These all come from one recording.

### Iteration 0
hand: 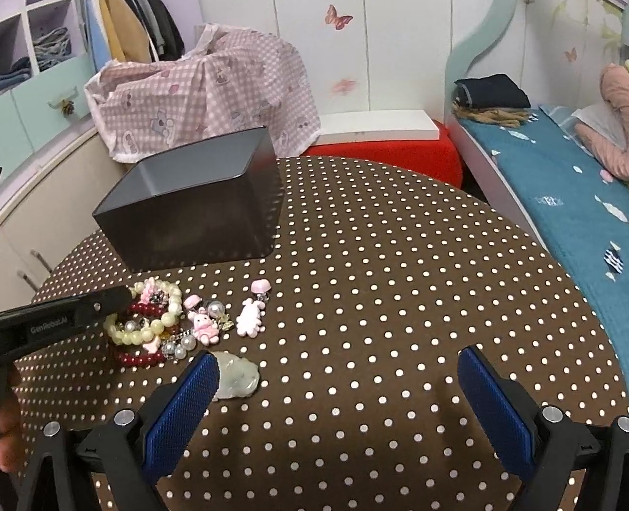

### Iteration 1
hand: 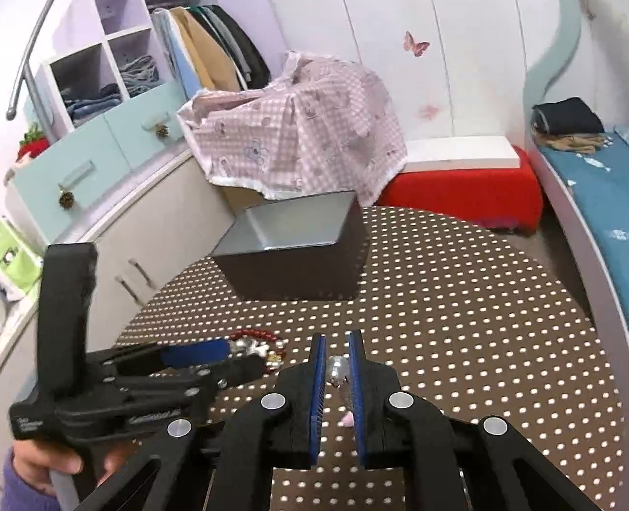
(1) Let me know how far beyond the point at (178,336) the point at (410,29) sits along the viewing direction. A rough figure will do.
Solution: 72 cm.
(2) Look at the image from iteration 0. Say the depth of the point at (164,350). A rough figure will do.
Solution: 17 cm.
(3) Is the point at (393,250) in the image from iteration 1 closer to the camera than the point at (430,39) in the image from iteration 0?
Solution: Yes.
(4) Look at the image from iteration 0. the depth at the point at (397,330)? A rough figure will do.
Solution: 16 cm.
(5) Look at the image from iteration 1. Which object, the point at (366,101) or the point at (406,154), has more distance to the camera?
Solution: The point at (406,154).
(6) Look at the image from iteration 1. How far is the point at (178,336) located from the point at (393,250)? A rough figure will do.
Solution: 27 cm.
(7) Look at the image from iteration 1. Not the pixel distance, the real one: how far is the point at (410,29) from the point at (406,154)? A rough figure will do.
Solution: 63 cm.
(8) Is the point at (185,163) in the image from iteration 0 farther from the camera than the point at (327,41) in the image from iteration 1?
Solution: No.
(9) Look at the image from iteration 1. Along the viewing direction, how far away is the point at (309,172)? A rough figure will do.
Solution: 82 cm.
